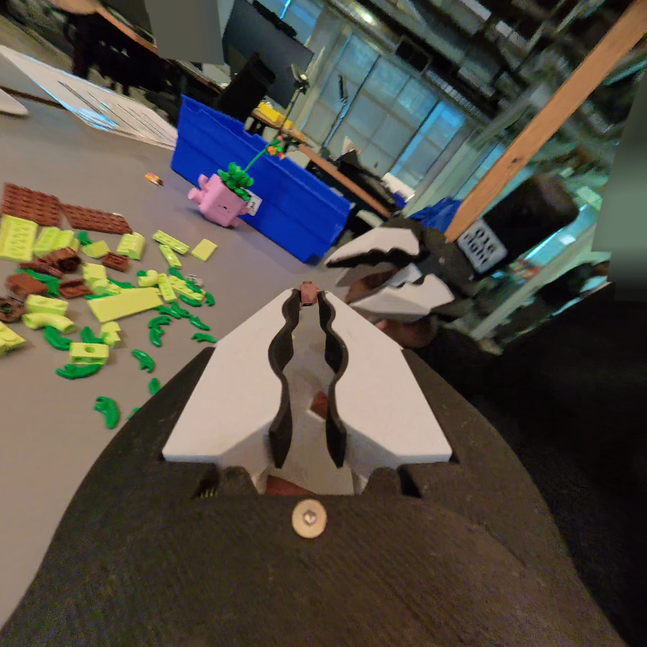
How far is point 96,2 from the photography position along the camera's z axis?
30.1 cm

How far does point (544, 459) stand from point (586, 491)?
0.032m

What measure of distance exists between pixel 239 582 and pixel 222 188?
40.5 centimetres

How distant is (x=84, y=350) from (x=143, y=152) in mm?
431

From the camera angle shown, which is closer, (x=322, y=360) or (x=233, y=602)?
(x=233, y=602)

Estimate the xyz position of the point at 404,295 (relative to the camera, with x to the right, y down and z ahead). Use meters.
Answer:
(0.051, -0.018, 0.190)

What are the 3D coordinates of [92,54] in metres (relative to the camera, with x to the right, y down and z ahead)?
(-1.445, -1.677, 1.741)

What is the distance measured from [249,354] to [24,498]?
0.368 ft

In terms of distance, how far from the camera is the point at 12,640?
40mm

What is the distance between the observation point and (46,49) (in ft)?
9.046

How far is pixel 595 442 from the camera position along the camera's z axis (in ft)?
0.685

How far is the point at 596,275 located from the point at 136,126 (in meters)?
4.341

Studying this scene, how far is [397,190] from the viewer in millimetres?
2451

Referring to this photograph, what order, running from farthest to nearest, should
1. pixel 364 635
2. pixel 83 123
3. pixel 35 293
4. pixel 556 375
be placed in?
pixel 83 123
pixel 556 375
pixel 35 293
pixel 364 635

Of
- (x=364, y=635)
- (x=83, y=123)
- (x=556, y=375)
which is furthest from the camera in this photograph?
(x=83, y=123)

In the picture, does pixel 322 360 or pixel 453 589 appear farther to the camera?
pixel 322 360

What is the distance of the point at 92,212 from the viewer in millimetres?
255

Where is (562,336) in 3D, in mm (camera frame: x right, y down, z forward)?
(234, 12, 295)

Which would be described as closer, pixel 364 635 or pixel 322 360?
pixel 364 635

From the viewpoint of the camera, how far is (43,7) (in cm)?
335.3

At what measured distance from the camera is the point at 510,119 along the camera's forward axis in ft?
12.859

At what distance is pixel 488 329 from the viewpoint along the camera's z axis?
386.8 cm

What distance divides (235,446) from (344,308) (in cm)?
6.7
